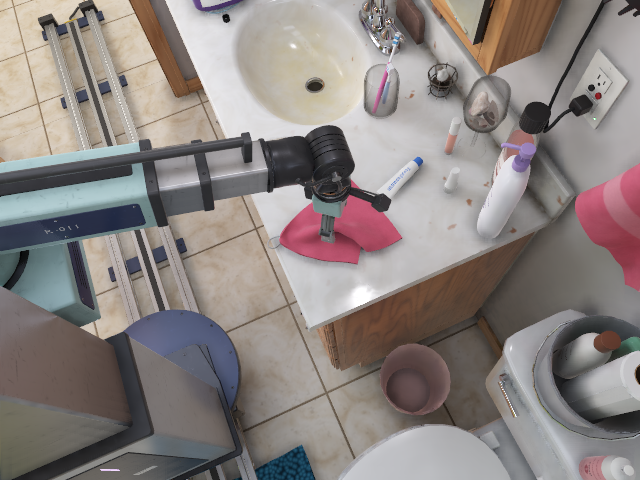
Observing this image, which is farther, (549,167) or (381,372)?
(381,372)

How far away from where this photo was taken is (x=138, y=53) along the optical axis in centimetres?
241.1

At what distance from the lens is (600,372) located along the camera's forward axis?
848 millimetres

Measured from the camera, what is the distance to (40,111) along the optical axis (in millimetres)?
2310

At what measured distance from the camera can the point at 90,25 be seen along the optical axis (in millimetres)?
2450

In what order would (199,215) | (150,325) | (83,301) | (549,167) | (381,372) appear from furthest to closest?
(199,215) → (150,325) → (381,372) → (549,167) → (83,301)

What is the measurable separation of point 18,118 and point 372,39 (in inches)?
70.04

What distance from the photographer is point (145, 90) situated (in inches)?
91.25

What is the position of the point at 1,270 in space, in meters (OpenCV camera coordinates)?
(-0.468, 0.045, 0.764)

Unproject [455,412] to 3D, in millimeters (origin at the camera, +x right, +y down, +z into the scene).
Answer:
(438, 557, 1681)

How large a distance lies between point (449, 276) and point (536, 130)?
0.409 metres

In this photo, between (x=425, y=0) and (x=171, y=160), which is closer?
(x=171, y=160)

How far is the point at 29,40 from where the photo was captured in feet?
8.176

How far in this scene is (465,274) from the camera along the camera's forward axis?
1248 millimetres

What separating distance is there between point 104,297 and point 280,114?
1.063 m

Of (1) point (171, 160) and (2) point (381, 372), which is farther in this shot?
(2) point (381, 372)

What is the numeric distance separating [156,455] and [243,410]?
62.0 centimetres

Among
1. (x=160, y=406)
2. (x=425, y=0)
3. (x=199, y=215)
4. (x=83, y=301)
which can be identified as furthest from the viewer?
(x=199, y=215)

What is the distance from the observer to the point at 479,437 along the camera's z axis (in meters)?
1.283

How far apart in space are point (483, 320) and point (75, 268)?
1.315 m

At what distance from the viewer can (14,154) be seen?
222.1 centimetres

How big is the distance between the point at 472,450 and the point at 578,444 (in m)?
0.314

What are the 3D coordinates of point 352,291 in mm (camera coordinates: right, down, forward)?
(65, 102, 1034)
